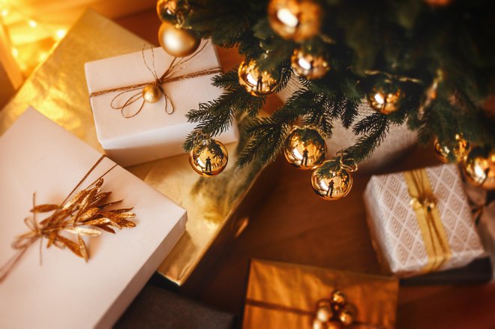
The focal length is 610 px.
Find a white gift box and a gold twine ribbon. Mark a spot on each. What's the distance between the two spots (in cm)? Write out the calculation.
White gift box: at (152, 116), depth ~ 87.8 cm
Gold twine ribbon: at (155, 83), depth ~ 88.9 cm
Offset in the image plane ~ 4.9 cm
Depth offset = 88.9 - 87.8 = 1.1 cm
Distance = sqrt(offset in the image plane**2 + depth offset**2) = sqrt(4.9**2 + 1.1**2) = 5.0 cm
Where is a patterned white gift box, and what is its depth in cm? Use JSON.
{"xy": [405, 221], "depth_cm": 98.0}
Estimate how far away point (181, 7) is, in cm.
74.1
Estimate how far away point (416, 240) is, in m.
0.972
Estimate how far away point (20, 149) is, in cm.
88.0
